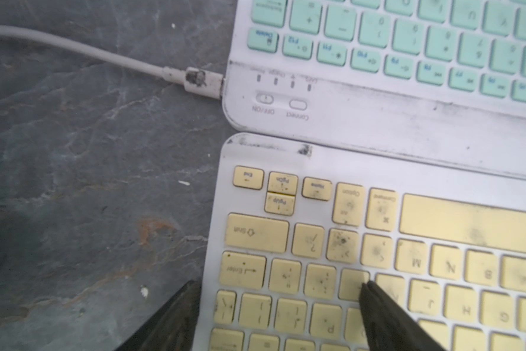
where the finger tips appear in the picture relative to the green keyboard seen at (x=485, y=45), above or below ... below
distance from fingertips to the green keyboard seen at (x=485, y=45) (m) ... 0.148
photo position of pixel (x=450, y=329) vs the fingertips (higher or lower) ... lower
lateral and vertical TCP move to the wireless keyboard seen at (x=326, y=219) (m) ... 0.021 to the right; 0.028 up
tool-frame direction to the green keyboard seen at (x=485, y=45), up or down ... up
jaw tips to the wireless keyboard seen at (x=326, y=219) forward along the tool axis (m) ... 0.013
